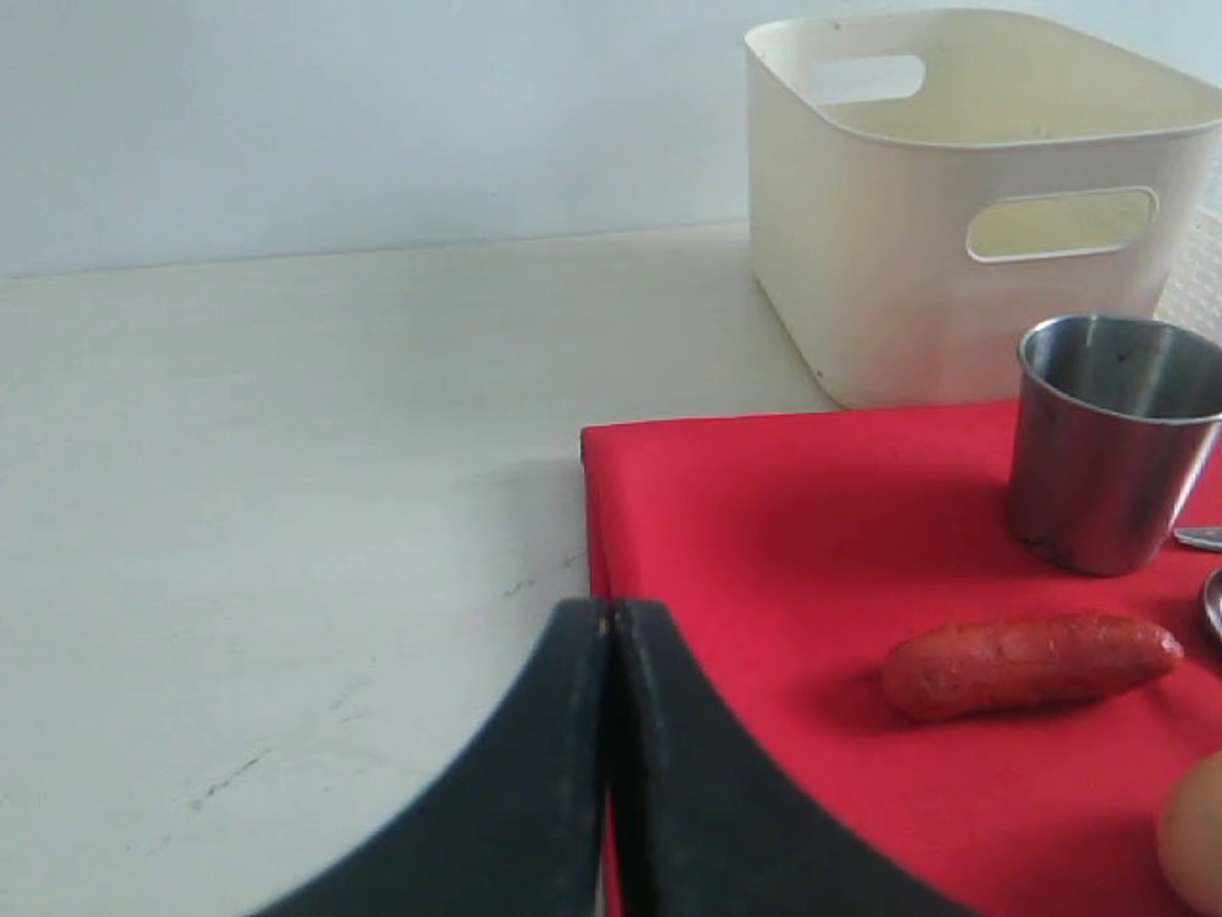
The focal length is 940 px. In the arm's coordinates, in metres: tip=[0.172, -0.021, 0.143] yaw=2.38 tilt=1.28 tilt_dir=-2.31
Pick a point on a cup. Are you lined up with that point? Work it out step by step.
Cup: at (1112, 440)
Where the gripper would land, going straight down: below the picture
Offset right in the picture ≈ 0.174 m
Offset up in the picture ≈ 0.192 m
Picture right, in the arm's axes = (cos(yaw), sin(yaw)) = (cos(2.38), sin(2.38)) = (-0.724, 0.690)
Picture up, in the arm's axes = (-sin(yaw), cos(yaw)) = (-0.690, -0.724)
Move = offset right * picture right + offset up * picture up = 0.174 * (-0.724, 0.690) + 0.192 * (-0.690, -0.724) = (-0.258, -0.019) m
Target = tip + move = (0.172, -0.021) + (-0.258, -0.019) = (-0.086, -0.040) m
Length of the move = sqrt((-0.258)^2 + (-0.019)^2) = 0.259 m
Lined up (within 0.02 m)? 0.259 >= 0.02, so no
